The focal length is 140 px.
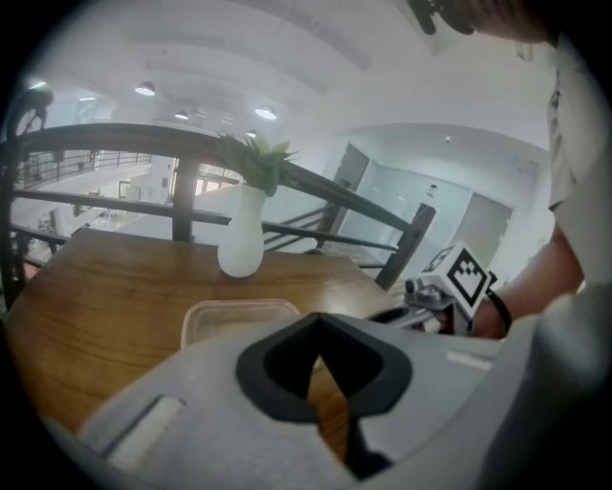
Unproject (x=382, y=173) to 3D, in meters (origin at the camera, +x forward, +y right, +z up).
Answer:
(4.099, 2.234, 2.236)

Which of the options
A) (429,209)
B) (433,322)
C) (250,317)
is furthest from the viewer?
(429,209)

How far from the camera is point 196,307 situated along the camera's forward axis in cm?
18.5

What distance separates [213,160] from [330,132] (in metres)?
3.48

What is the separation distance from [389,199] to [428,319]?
455.9 cm

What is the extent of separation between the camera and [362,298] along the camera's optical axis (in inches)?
18.77

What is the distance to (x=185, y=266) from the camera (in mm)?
292

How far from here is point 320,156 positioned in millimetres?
3611

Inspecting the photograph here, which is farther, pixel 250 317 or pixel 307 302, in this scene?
pixel 307 302

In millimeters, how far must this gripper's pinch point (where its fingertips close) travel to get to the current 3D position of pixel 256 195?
260

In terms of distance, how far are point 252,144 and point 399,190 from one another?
449.6 centimetres

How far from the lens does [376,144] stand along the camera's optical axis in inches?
143.39

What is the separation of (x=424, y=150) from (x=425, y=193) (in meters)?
1.22

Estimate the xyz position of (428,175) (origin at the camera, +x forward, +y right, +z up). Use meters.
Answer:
(2.898, 2.987, 1.740)

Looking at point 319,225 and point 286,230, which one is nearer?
point 286,230

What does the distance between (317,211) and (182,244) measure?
2.52 metres

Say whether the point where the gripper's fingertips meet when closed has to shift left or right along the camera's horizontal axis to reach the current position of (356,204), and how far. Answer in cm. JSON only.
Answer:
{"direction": "right", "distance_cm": 22.7}

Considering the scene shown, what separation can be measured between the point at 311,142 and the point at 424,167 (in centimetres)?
337.6

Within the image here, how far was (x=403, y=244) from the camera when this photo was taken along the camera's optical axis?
4.930ft

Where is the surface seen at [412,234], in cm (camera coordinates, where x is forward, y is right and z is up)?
(138.1, 108.8, 9.2)

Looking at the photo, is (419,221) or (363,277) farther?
(419,221)

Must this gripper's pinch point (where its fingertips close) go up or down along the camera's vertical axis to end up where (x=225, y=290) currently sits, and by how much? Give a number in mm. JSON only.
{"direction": "down", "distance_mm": 53}

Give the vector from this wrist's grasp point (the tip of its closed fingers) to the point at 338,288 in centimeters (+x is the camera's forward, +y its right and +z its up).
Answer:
(36.6, 8.0, -10.1)

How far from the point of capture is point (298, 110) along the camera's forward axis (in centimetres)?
430.6

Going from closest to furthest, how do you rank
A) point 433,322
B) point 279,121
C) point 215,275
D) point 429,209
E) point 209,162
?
point 433,322 → point 215,275 → point 209,162 → point 429,209 → point 279,121

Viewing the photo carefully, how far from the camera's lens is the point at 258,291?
1.072 ft

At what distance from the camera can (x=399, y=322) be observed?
14.0 centimetres
